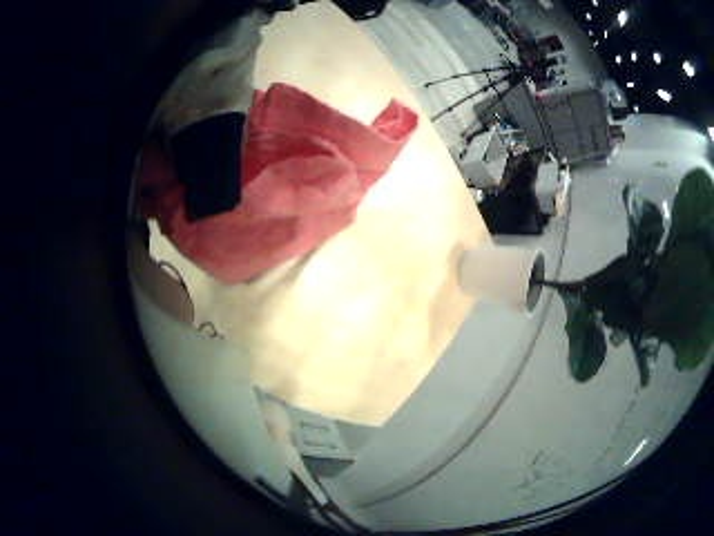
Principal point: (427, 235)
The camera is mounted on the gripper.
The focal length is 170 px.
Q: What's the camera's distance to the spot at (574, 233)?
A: It's roughly 96.9 cm from the lens.
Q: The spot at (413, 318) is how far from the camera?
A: It's 40.2 cm away.
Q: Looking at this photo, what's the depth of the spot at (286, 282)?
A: It's roughly 23.2 cm from the lens.
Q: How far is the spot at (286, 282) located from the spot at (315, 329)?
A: About 10.8 cm.
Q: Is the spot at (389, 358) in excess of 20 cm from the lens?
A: yes
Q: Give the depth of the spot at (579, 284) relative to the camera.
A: That's 28.6 cm.
